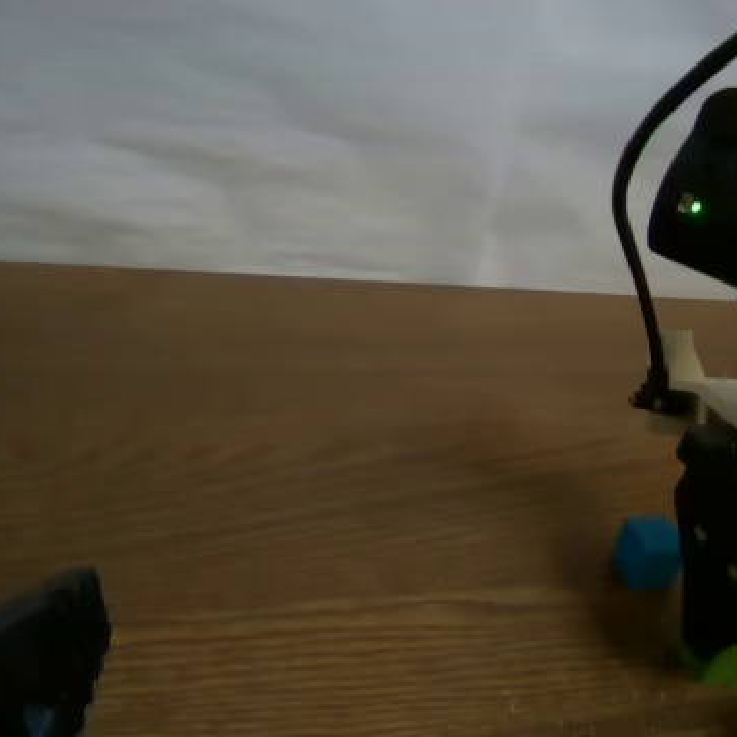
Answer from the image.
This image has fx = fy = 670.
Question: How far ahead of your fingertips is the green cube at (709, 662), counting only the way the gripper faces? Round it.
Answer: 15 cm more.

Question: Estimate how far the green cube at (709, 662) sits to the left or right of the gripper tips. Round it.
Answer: For the green cube at (709, 662): 13 cm to the right.

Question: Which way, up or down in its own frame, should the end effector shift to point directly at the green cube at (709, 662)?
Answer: In the gripper frame, the vertical direction toward the green cube at (709, 662) is down.

